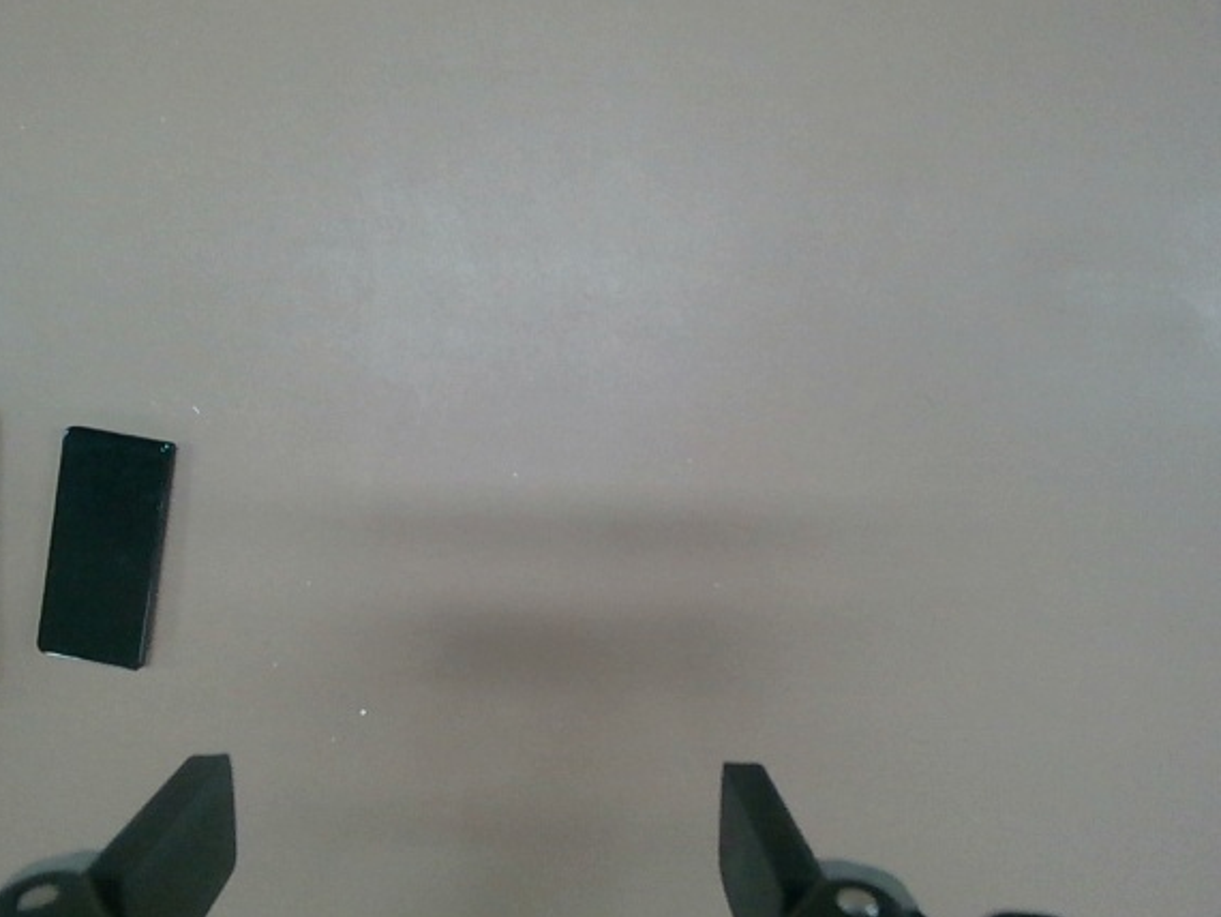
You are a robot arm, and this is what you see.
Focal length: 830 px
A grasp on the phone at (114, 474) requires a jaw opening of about 7.3cm.
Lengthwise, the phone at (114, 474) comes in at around 15.4cm.
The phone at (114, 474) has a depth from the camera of 54.4cm.
